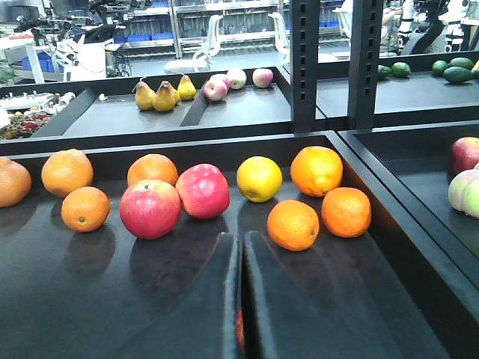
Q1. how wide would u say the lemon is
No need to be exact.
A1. About 8 cm across.

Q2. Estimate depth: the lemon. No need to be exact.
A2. I'd say 66 cm.

